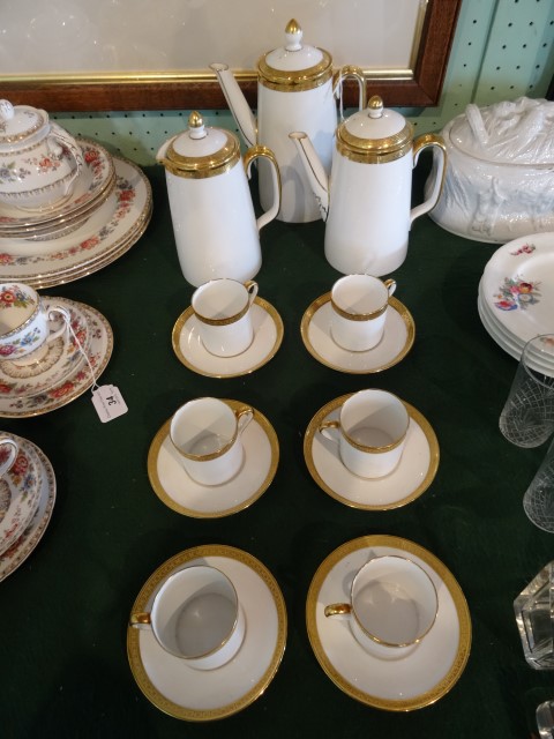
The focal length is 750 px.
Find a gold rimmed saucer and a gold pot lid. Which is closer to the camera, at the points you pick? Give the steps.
Gold rimmed saucer: at (240, 669), depth ≈ 52.6 cm
Gold pot lid: at (201, 150), depth ≈ 64.8 cm
Depths: 52.6 < 64.8
Answer: gold rimmed saucer
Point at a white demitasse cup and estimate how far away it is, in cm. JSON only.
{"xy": [196, 617], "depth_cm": 54.5}
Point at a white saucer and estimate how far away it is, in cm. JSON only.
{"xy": [366, 666], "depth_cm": 52.2}
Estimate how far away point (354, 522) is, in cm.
59.6
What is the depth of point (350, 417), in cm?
61.5
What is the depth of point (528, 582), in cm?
56.5
